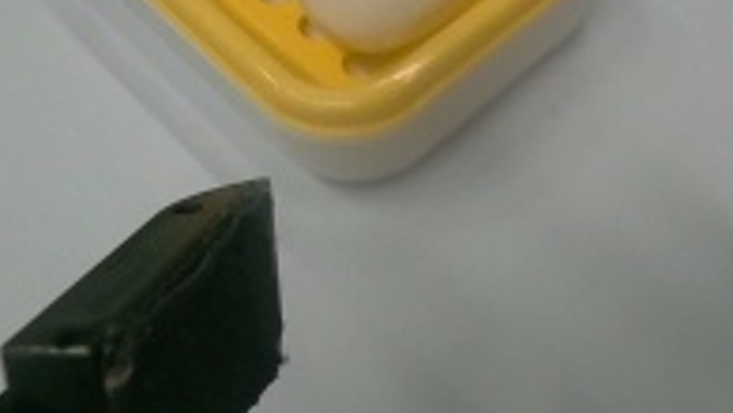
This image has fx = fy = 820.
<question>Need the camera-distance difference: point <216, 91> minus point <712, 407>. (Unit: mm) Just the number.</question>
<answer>56</answer>
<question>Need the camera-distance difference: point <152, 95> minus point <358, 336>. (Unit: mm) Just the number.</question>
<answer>38</answer>
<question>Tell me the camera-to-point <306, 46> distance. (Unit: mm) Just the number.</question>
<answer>199</answer>
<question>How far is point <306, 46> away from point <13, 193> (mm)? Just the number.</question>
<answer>80</answer>
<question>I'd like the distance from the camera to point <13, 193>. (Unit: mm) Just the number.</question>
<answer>215</answer>
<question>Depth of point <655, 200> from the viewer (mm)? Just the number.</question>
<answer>192</answer>
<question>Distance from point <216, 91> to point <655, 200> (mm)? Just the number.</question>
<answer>117</answer>
